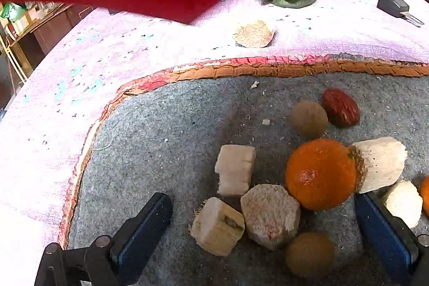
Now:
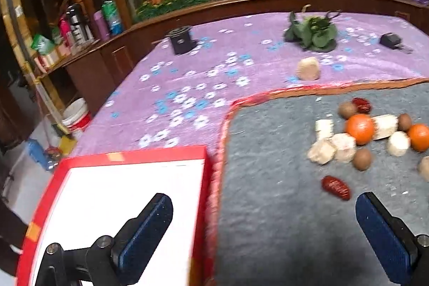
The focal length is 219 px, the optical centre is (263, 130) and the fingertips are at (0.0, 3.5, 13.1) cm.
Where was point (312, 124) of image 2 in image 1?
[218, 149]
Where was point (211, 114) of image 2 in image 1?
[96, 105]
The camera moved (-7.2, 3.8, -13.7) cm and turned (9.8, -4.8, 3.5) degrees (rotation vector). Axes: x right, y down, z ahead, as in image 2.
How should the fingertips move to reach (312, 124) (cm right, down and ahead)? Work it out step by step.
Same point in image 1: (218, 149)
Lens distortion: small
Without the rotation = (218, 149) rotated by (-9.8, 4.8, -3.5) degrees = (238, 189)
Shift in x = 238 - 312 = -74 px
Pixels from centre = 238 - 263 = -25 px
Depth = (focal length * move right - pixels from centre * move ahead) / shift = (219 * (-7.2) - (-25) * (-13.7)) / (-74) = (-1576.8 - 342.5) / (-74) = -1919.3 / (-74) = 25.9 cm
Right of the camera: about 6.0 cm
Down from the camera: about -0.8 cm
Offset = (right, down, depth) - fingertips = (6.0, -0.8, 25.9) - (0.0, 3.5, 13.1) = (6.0, -4.3, 12.8) cm
Is that point where the fingertips would close? no
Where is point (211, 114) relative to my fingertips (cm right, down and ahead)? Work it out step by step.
Same point in image 1: (96, 105)
Lens distortion: too large to triangulate
Estimated depth: about 31.5 cm
Right of the camera: about -7.6 cm
Down from the camera: about -2.4 cm
Offset = (right, down, depth) - fingertips = (-7.6, -2.4, 31.5) - (0.0, 3.5, 13.1) = (-7.6, -5.9, 18.4) cm
Is that point where the fingertips would close? no
